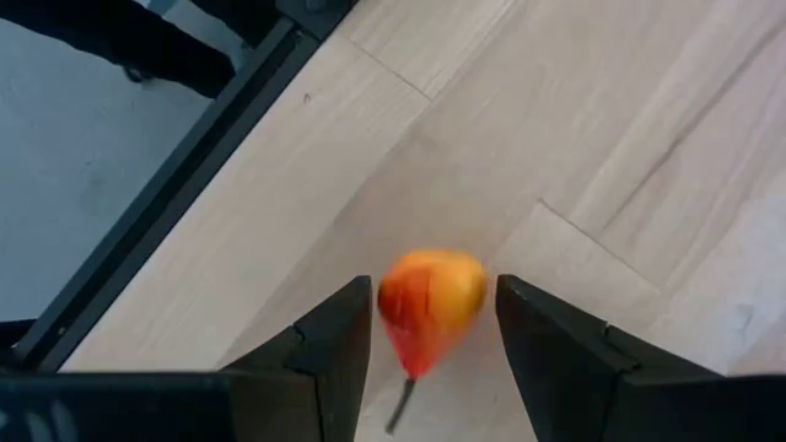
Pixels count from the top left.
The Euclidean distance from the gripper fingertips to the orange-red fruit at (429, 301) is 1.0 centimetres.
